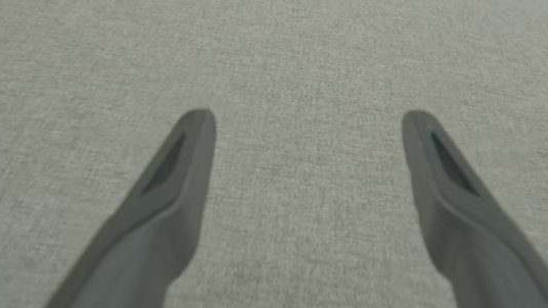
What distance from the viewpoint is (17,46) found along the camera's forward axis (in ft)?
0.790

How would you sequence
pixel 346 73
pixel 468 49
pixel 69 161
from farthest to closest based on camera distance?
pixel 468 49 → pixel 346 73 → pixel 69 161

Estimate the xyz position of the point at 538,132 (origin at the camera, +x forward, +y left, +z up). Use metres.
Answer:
(0.229, -0.127, 0.010)

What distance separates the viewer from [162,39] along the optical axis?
0.254 m

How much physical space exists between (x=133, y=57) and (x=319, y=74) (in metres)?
0.089

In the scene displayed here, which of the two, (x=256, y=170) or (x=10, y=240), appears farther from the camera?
(x=256, y=170)

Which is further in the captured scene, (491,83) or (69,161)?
(491,83)

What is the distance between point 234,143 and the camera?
0.679 feet

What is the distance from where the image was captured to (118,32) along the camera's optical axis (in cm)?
25.6

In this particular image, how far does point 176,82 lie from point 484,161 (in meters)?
0.141

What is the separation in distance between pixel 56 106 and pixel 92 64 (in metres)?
0.030

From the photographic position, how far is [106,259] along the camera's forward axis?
0.244ft

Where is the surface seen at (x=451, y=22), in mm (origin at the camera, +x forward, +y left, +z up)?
(303, -113, 83)

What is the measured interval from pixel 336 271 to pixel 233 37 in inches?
5.57

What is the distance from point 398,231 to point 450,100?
8.8 cm

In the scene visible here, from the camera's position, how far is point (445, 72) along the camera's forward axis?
256 millimetres

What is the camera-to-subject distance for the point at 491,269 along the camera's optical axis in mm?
70

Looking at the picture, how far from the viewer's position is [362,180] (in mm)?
199

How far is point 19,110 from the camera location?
8.35 inches

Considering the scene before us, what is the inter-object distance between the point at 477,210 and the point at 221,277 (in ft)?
0.351

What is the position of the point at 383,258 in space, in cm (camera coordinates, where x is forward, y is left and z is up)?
(17.6, -3.8, -3.6)

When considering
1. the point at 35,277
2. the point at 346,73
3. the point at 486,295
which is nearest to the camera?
the point at 486,295

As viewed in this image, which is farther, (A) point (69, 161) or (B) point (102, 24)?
(B) point (102, 24)
